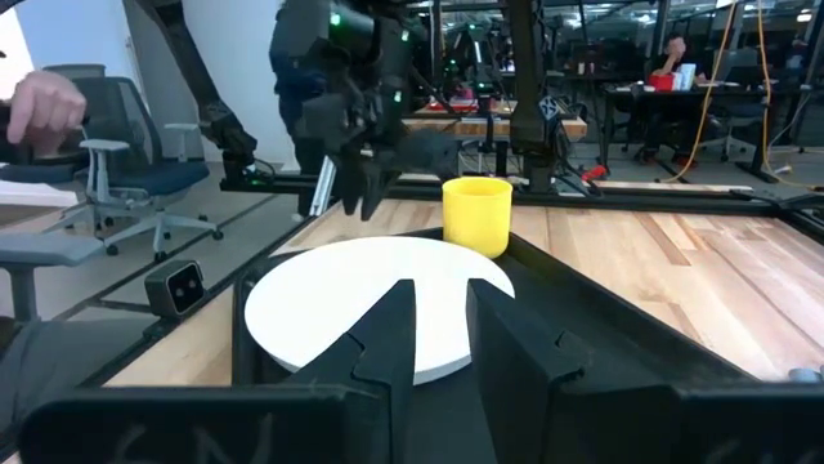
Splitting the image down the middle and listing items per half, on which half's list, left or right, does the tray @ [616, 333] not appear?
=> Left.
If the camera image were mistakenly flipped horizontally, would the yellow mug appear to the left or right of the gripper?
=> Left.
